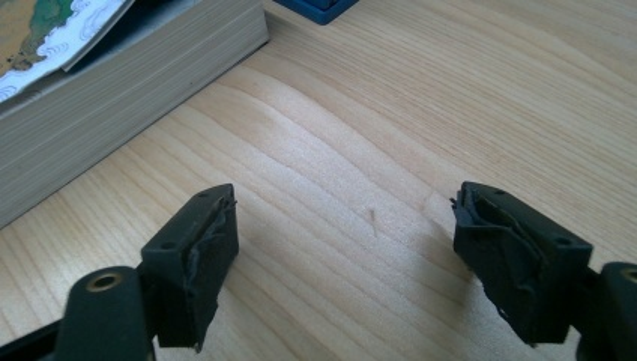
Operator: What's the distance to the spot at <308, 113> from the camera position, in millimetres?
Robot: approx. 139 mm
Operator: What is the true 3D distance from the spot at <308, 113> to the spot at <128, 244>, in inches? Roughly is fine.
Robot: approx. 3 in
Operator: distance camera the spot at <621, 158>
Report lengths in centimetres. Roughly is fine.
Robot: approx. 13 cm
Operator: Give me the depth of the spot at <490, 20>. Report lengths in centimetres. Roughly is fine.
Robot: approx. 17 cm
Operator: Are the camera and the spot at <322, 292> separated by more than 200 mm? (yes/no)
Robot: no
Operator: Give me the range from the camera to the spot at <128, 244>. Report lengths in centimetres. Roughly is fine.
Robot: approx. 12 cm
